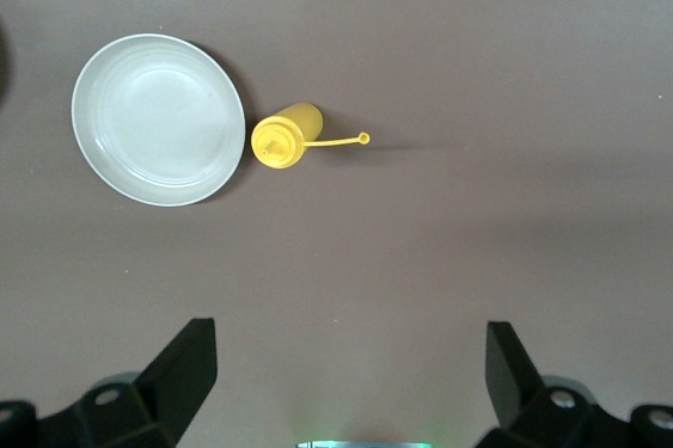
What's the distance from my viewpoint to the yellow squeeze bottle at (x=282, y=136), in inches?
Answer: 16 in
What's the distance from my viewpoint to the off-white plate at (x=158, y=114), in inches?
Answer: 21 in
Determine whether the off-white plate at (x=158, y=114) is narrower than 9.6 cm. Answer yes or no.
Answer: No
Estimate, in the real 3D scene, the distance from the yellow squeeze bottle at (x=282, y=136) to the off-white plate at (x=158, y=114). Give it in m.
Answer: 0.23 m
